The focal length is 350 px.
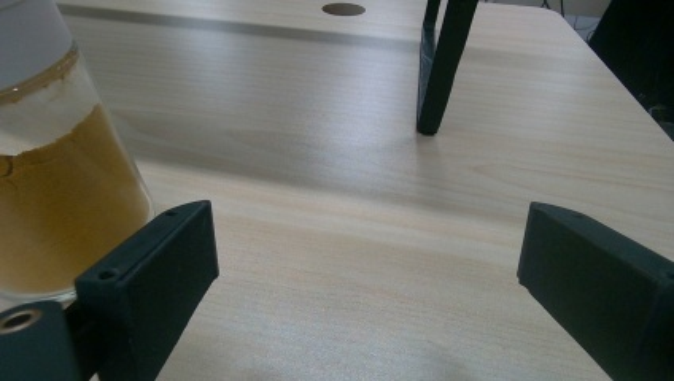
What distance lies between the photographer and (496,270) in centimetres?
6.5

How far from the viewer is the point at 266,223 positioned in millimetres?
72

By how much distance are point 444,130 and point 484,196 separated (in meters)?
0.027

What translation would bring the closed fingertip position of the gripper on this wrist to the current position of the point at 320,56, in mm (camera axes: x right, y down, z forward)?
(-15, -59, 23)

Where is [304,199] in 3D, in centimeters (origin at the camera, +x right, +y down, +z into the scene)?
(-0.7, 0.2, 7.7)

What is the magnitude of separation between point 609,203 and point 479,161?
1.19 inches

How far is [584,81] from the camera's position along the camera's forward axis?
12.6cm

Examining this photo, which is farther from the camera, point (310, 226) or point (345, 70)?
point (345, 70)

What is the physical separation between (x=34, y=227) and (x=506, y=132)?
107mm

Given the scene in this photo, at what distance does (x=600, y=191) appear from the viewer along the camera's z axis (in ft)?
0.271

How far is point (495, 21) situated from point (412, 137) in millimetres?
120

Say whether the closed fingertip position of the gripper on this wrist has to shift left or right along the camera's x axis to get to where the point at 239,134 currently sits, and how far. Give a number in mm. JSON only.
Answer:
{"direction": "left", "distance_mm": 36}

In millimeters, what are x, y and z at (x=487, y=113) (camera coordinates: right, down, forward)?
(47, -24, 107)

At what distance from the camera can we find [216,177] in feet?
0.268

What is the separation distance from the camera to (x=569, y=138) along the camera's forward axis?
0.098m

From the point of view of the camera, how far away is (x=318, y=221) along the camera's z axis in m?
0.073

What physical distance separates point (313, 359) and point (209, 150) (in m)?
0.060

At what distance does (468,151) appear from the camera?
93 mm

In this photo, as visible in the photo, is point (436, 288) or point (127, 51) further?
point (127, 51)

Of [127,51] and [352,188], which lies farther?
[127,51]

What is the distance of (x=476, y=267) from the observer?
6.6cm

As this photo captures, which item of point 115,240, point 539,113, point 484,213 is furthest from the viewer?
point 539,113

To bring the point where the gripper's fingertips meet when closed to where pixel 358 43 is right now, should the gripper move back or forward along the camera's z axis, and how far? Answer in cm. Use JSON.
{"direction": "forward", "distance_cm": 3.3}

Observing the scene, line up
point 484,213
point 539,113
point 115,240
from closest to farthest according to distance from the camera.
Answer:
1. point 115,240
2. point 484,213
3. point 539,113

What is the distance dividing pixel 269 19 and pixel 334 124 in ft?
0.311

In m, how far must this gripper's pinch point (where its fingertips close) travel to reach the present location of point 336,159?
0.029

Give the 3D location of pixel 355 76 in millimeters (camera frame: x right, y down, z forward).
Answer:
(7, -40, 123)
